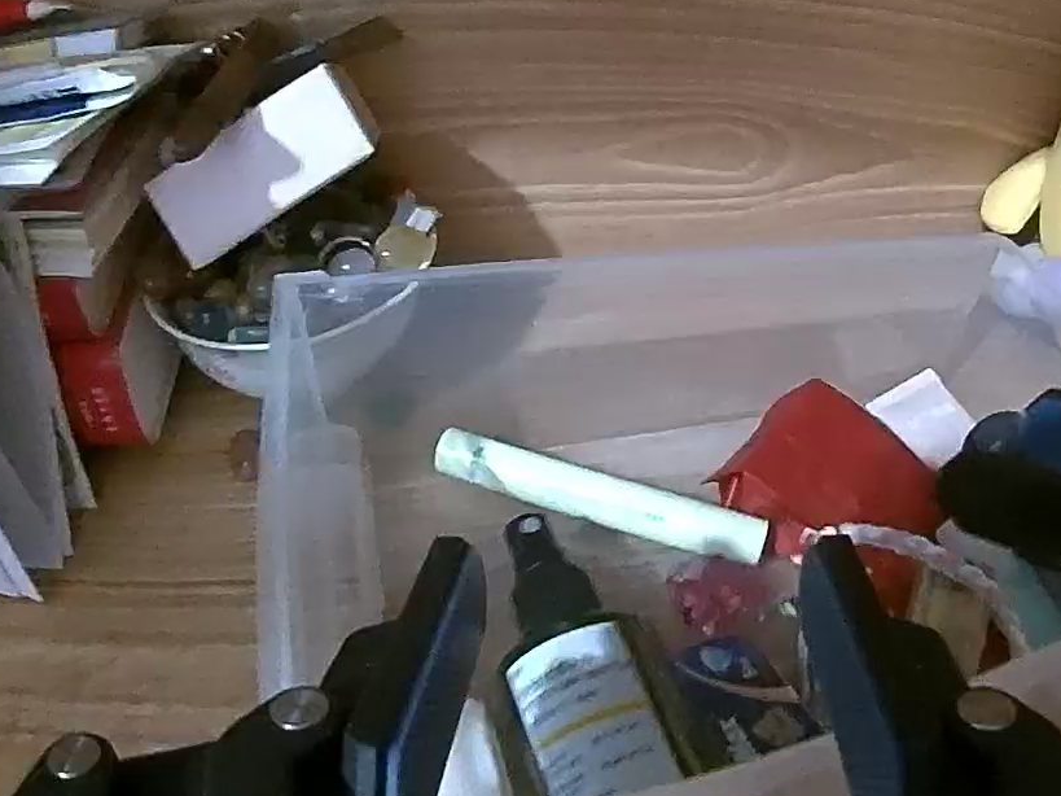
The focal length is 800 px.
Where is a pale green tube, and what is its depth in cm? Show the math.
Position in the image: (606, 510)
Edges: (434, 451), (764, 547)
Size in pixels = sqrt((764 - 434)^2 + (547 - 451)^2) = 344 px
Real size ≈ 10.6 cm
Distance from the camera = focal length * real size / size in pixels = 800 * 10.6 / 344 = 24.7 cm
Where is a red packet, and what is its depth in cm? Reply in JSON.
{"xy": [812, 453], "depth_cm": 24.5}
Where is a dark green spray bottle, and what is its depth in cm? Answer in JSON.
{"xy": [582, 699], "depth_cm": 15.8}
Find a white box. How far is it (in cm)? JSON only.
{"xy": [262, 158], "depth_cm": 21.9}
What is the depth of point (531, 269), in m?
0.23
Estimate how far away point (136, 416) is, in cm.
22.5
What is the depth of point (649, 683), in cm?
16.3
